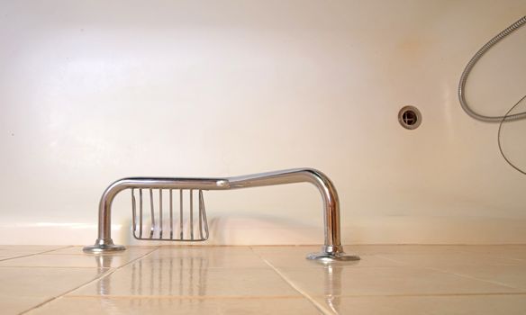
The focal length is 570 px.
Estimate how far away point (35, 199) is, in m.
1.347
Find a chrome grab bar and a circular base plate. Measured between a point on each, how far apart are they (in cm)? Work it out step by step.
Chrome grab bar: pixel (224, 184), depth ≈ 100.3 cm
Circular base plate: pixel (332, 256), depth ≈ 84.8 cm
Difference across the image ≈ 20.0 cm
Depth difference = 100.3 − 84.8 = 15.5 cm
Straight-line distance = √(difference across the image² + depth difference²) = √(20.0² + 15.5²) = 25.3 cm
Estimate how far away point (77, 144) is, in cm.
141.5
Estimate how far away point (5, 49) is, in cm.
143.3
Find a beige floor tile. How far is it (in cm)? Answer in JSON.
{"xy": [386, 282], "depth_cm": 65.1}
